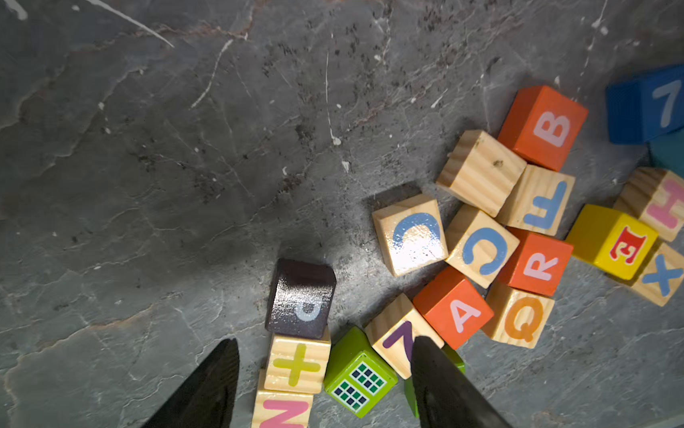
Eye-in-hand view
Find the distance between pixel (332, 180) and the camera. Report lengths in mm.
134 millimetres

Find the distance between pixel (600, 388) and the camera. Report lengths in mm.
202 millimetres

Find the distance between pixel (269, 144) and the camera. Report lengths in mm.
124 millimetres

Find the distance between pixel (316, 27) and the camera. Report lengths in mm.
117 millimetres

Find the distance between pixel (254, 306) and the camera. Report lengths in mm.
141 millimetres

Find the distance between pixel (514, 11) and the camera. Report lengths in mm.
132 millimetres

